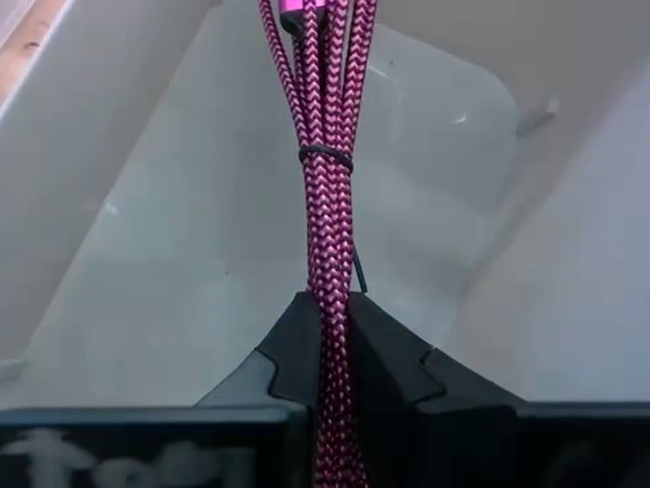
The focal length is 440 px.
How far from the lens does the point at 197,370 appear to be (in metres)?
0.144

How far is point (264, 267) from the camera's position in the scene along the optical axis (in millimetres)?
152

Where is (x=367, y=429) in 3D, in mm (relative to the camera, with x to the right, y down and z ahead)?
(8, 35, 83)

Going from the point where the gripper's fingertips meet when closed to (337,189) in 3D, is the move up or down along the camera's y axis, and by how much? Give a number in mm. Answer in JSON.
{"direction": "up", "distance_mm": 31}

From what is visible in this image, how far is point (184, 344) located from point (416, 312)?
79 millimetres

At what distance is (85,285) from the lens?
0.474 ft

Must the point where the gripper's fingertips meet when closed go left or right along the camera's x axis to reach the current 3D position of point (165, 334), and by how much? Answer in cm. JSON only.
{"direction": "left", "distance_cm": 5.7}

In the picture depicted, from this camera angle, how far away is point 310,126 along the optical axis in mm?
108

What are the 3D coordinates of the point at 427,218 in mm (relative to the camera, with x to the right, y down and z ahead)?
(36, -9, 160)

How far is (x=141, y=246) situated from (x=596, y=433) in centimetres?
14.1

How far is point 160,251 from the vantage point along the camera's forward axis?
0.484 ft

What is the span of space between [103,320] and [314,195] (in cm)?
8.9

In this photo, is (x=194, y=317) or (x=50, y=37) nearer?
(x=50, y=37)

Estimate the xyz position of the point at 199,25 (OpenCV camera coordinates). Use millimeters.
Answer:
(-48, -84, 165)

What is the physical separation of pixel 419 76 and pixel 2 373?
0.175 m

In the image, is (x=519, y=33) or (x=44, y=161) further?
(x=519, y=33)

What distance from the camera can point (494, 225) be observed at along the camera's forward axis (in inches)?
6.19

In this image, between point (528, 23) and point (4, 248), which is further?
point (528, 23)

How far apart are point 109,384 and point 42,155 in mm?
74

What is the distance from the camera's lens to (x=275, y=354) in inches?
2.87

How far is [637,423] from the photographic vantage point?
1.41 inches

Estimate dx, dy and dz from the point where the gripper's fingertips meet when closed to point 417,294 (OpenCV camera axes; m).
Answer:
(0.028, 0.000, 0.045)

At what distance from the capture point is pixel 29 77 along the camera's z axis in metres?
0.104

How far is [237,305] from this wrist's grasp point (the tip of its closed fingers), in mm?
52

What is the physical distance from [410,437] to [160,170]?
0.126m
